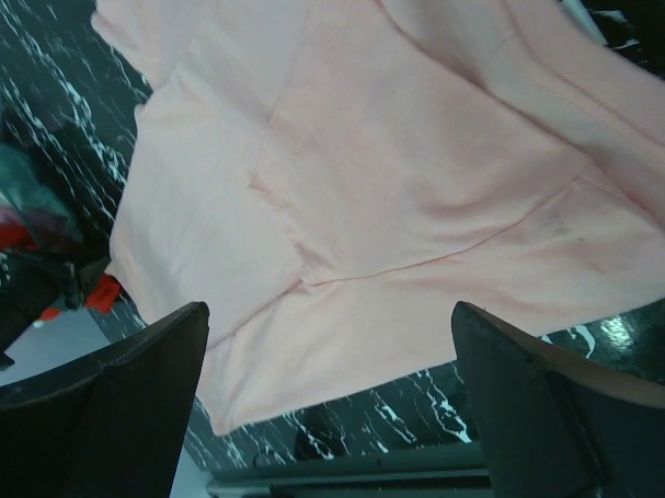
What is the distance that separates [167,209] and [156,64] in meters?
0.16

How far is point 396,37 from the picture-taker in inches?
8.81

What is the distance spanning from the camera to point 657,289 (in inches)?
7.54

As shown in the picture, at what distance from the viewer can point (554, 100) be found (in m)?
0.19

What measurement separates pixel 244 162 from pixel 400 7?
0.18 metres

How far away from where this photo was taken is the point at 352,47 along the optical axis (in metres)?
0.24

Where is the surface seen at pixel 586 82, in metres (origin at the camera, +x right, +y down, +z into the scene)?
(0.108, -0.071, 0.181)

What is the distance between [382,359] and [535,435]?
0.27 meters

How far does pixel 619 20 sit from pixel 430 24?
80 mm

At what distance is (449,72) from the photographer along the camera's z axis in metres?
0.21

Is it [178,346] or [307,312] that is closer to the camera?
[178,346]

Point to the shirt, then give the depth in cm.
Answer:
(396,183), 26.1 cm

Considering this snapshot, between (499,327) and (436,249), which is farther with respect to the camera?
(436,249)

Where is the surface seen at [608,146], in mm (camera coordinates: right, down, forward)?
(121, -45, 187)

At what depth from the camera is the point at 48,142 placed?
62.3 centimetres

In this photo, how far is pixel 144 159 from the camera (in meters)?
0.46

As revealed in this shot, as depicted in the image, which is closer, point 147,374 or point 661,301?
point 147,374

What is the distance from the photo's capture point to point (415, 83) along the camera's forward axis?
0.23 m
